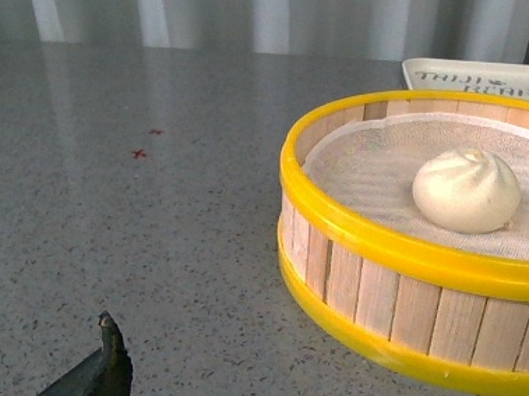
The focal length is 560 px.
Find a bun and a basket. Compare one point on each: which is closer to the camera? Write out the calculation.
Bun: pixel (466, 190), depth ≈ 28.8 cm
Basket: pixel (489, 318), depth ≈ 21.6 cm
Comparison: 21.6 < 28.8
Closer: basket
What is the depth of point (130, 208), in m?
0.362
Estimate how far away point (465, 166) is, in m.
0.292
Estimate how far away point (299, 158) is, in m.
0.312
